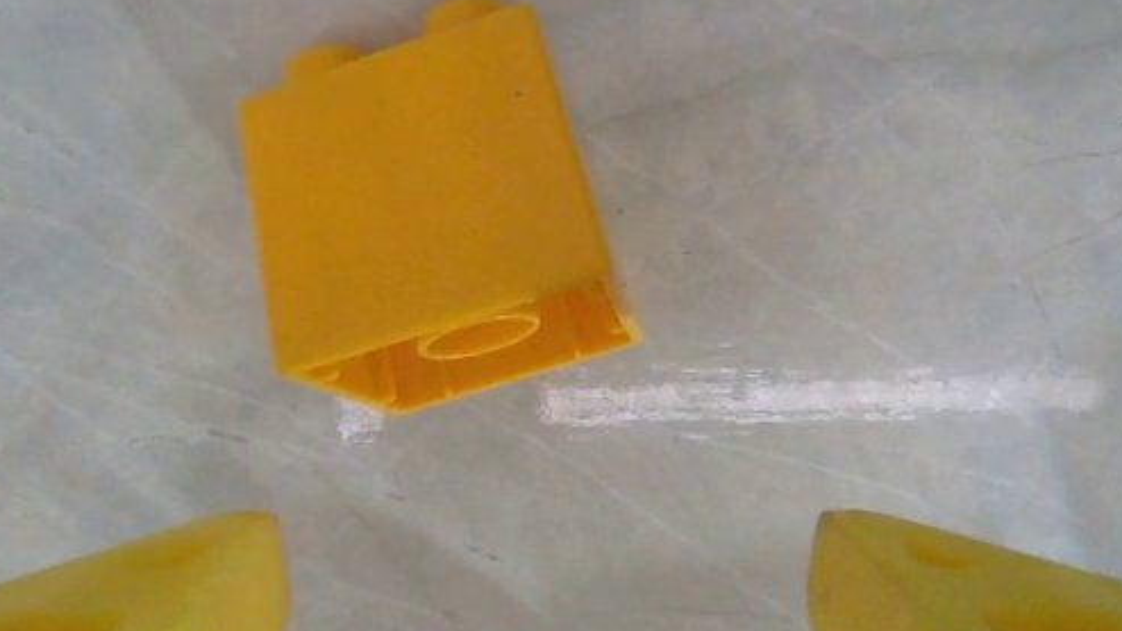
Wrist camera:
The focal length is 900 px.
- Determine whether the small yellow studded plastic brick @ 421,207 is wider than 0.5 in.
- yes
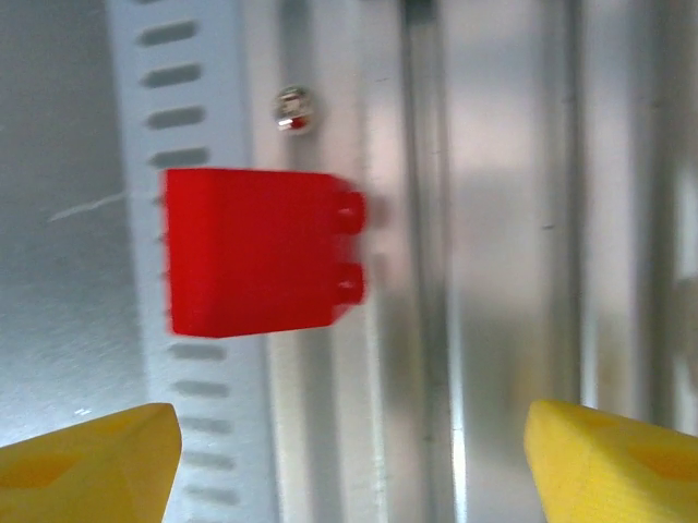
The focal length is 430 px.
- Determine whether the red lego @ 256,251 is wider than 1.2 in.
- yes
